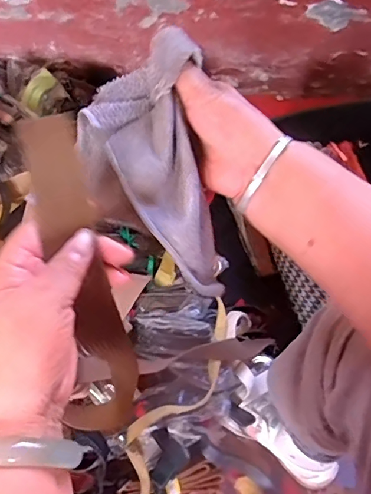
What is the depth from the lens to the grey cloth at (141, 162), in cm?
35.1
